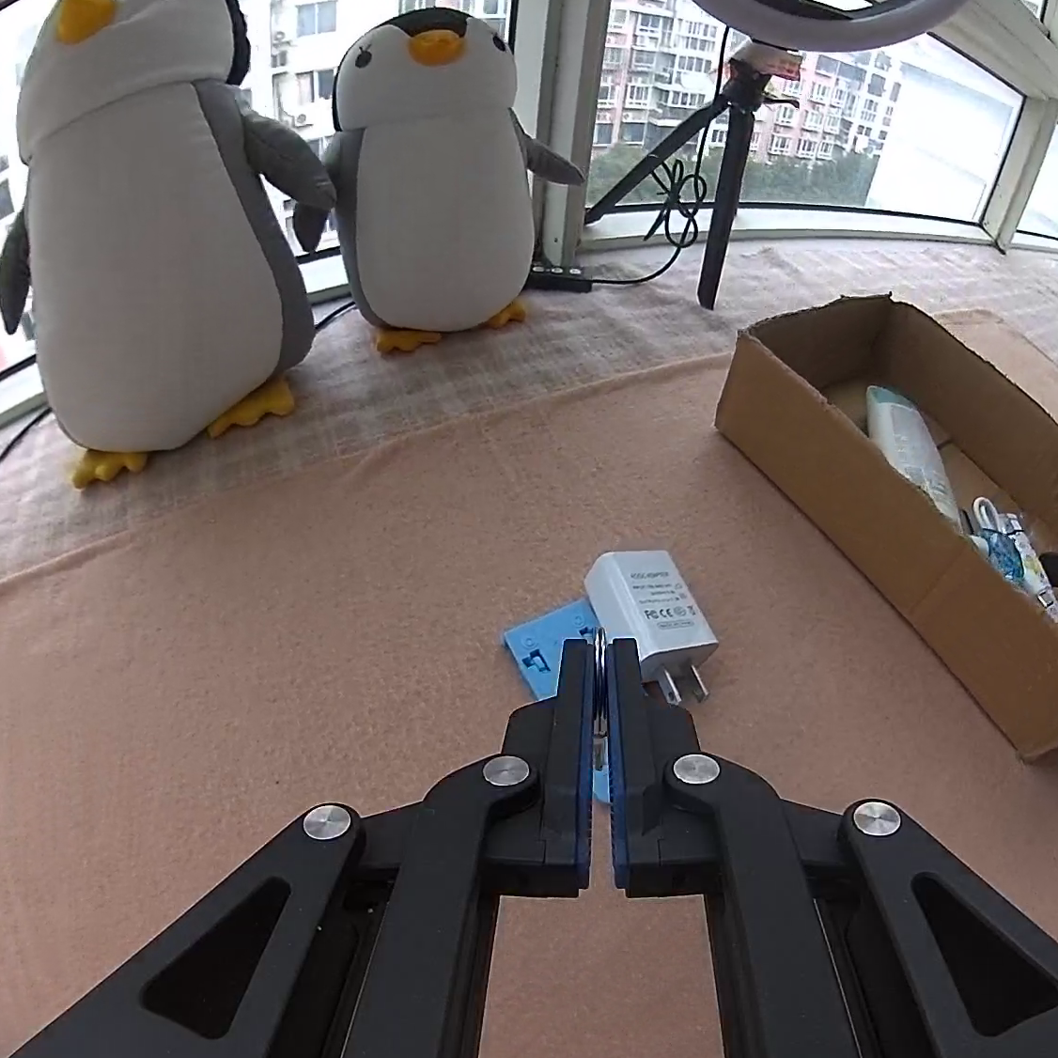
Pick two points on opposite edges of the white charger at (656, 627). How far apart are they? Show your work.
Physical size ~ 6.4 cm
Edges: (613, 551), (698, 700)
Size in the image = sqrt((698 - 613)**2 + (700 - 551)**2) = 172 px
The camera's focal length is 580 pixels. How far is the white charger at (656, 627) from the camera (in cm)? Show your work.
Depth = focal length * physical size / size in the image = 580 * 6.4 / 172 = 21.6 cm
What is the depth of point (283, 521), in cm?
23.8
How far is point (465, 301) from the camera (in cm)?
33.0
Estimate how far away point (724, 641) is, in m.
0.225
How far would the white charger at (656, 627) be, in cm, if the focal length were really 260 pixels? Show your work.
Depth = focal length * physical size / size in the image = 260 * 6.4 / 172 = 9.7 cm
